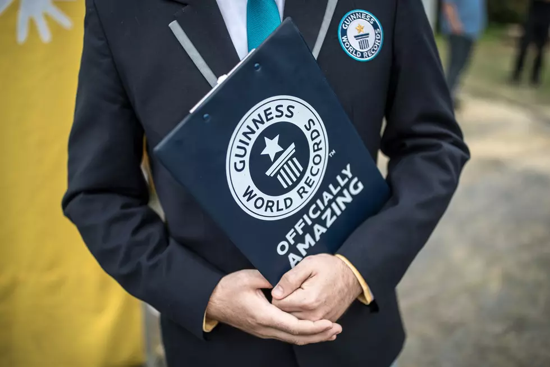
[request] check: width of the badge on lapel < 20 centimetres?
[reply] yes
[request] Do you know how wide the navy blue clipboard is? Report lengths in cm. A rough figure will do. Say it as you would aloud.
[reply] twenty-three centimetres
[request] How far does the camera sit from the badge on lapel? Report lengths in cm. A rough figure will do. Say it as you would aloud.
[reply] one hundred six centimetres
